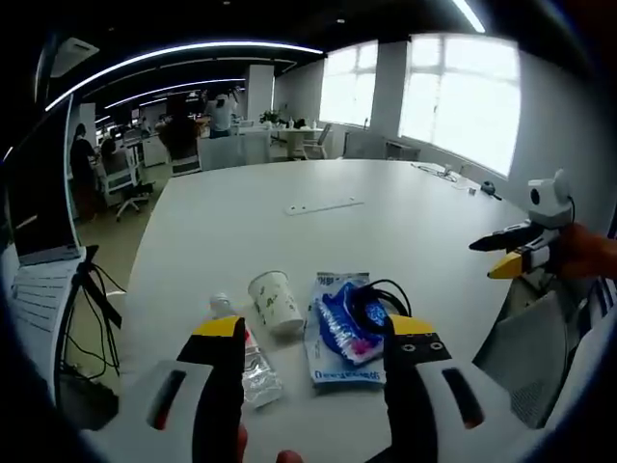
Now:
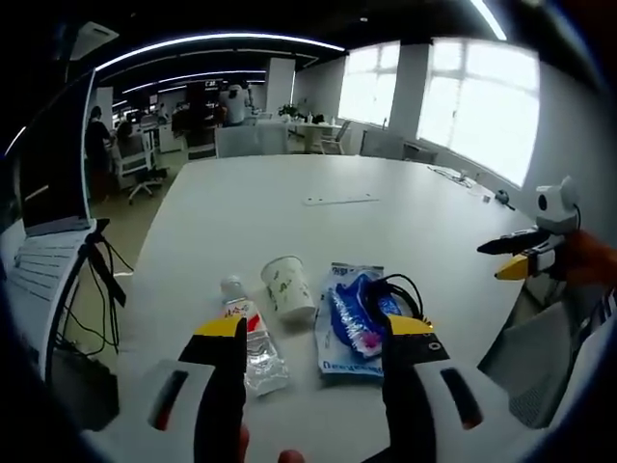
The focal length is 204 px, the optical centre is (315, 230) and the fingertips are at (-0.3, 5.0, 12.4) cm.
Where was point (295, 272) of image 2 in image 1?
[280, 286]
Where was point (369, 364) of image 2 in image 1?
[361, 370]
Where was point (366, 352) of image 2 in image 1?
[356, 359]
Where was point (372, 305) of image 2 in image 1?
[359, 312]
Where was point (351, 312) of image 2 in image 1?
[339, 320]
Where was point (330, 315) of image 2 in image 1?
[318, 325]
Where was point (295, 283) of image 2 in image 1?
[281, 297]
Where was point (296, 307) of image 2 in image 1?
[283, 320]
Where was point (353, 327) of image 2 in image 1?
[341, 335]
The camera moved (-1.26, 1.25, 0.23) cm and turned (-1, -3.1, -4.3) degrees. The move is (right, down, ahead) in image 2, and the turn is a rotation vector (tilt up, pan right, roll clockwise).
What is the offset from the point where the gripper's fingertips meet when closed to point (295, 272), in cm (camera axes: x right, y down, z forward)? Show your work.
Match in image 1: (280, 286)
Lens distortion: small
With the camera's turn undone = (280, 286) rotated by (1, 3.1, 4.3) degrees = (287, 279)
Shift in x = 287 - 295 = -8 px, too small to triangulate
Depth by eye ≈ 27.5 cm
Right of the camera = (x - centre x) * depth / focal length = (295 - 315) * 27.5 / 204 = -2.7 cm
Down from the camera = (y - centre y) * depth / focal length = (272 - 230) * 27.5 / 204 = 5.7 cm
From the fingertips = (right, down, depth) - fingertips = (-2.7, 5.7, 27.5) - (-0.3, 5.0, 12.4) = (-2.4, 0.7, 15.1) cm
Would closing now pinch that exact spot? no
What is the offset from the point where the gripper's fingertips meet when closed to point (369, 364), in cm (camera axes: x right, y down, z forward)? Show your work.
Match in image 1: (361, 370)
Lens distortion: too large to triangulate
Depth by eye ≈ 21.7 cm
Right of the camera ≈ 7.1 cm
Down from the camera ≈ 17.4 cm
From the fingertips = (right, down, depth) - fingertips = (7.1, 17.4, 21.7) - (-0.3, 5.0, 12.4) = (7.4, 12.4, 9.3) cm
Would closing now pinch that exact spot? no
